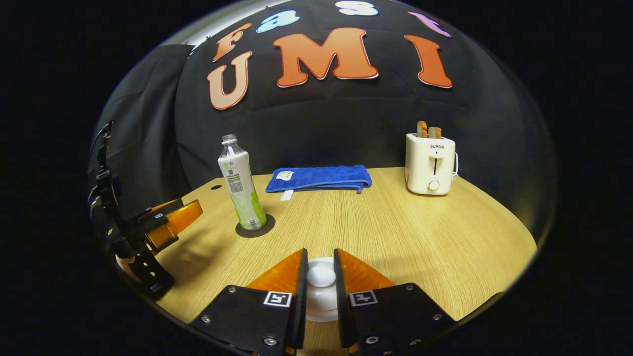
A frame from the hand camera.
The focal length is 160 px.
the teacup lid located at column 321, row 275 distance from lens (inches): 4.2
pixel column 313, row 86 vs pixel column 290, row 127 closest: pixel column 313, row 86
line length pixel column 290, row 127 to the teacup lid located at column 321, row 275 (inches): 23.5
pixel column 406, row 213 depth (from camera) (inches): 11.8
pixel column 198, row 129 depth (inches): 25.4
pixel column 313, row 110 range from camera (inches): 21.2
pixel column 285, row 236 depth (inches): 11.2
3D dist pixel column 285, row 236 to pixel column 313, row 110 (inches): 19.6
